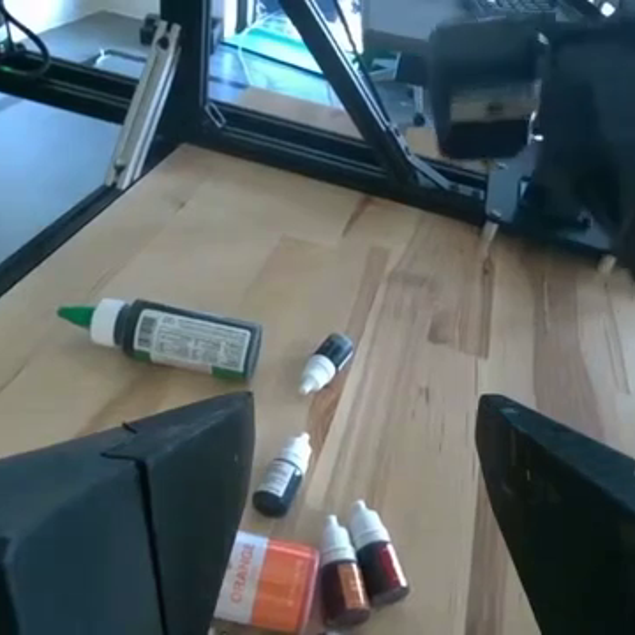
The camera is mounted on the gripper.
Would pushing the green tube at x=175, y=336 to the left, as seen from the camera, move it toward the red-orange tube at x=274, y=582?
No
Is pulling the green tube at x=175, y=336 to the right in the photo a way to move it away from the red-orange tube at x=274, y=582?
No
